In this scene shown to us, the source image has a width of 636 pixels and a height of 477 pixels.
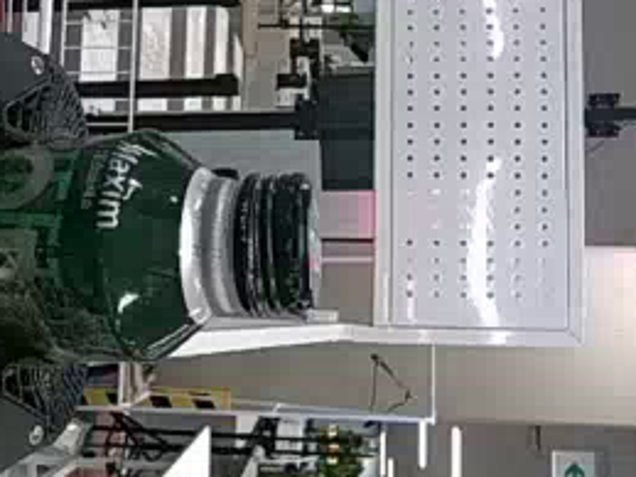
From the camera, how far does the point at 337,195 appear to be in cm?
222.5

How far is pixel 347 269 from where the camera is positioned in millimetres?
2165

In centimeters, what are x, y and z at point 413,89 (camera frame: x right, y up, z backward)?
(9.0, 14.2, -51.8)

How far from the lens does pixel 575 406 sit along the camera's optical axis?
2082 mm

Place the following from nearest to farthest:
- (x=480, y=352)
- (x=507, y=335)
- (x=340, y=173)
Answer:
(x=507, y=335), (x=340, y=173), (x=480, y=352)

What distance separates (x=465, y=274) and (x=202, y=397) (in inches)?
70.58

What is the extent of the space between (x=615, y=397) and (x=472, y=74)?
1.988 meters

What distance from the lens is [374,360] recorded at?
2.045 meters

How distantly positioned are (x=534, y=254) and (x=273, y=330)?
256 millimetres

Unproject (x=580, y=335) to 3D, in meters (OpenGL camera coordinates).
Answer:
(0.236, -0.088, -0.499)

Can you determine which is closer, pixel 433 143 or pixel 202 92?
pixel 433 143

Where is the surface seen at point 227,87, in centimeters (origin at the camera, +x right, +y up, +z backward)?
(-30.0, 49.2, -172.6)

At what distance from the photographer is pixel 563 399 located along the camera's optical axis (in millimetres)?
2087

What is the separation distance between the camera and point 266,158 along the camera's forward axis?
2.254 metres

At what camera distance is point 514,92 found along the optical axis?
20.47 inches

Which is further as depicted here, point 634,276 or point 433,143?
point 634,276

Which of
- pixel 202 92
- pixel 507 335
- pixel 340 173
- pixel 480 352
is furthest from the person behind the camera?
pixel 480 352

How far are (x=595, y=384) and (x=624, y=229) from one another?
901mm

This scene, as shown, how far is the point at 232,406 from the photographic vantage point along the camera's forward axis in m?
2.073

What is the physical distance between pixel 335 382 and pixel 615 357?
1.067 meters

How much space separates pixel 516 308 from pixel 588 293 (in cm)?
184.9

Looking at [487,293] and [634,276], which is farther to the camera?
[634,276]

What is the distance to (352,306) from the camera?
84.45 inches
